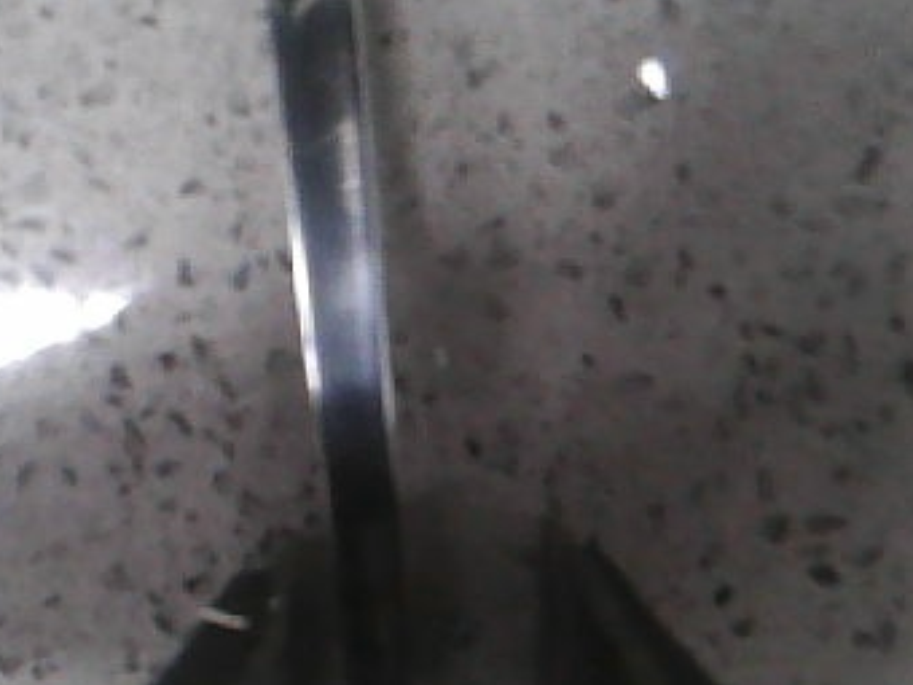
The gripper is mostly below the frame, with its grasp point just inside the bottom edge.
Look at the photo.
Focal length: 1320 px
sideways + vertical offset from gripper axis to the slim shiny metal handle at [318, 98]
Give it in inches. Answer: left 0.4 inches; up 1.9 inches
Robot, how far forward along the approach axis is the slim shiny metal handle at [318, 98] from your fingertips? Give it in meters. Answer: 0.014 meters
